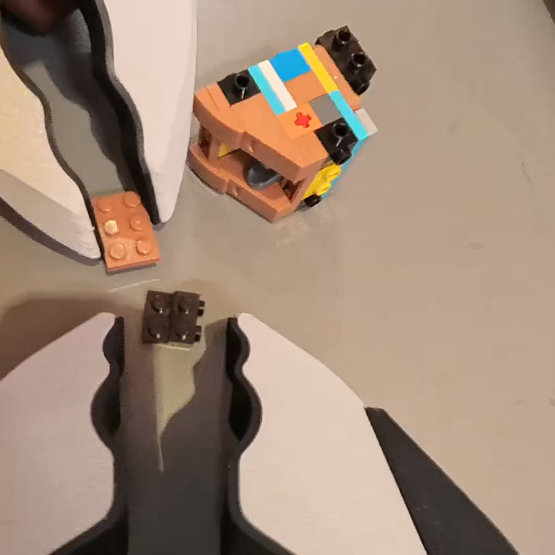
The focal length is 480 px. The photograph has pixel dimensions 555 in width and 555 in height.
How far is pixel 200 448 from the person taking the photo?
5.35 inches

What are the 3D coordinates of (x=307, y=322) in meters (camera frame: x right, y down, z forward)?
(0.007, 0.016, 0.158)

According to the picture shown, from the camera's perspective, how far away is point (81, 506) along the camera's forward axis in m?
0.064

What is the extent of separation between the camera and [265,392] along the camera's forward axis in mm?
97

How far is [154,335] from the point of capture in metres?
0.139

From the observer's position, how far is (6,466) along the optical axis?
0.223 feet

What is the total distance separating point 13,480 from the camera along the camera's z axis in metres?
0.066

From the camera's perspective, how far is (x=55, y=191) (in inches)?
4.63

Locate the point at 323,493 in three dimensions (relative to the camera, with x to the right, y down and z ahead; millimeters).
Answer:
(7, 35, 75)

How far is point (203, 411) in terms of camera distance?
0.140 meters

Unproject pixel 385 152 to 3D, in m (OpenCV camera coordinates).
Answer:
(0.033, -0.040, 0.186)

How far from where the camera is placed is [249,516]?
6.8cm
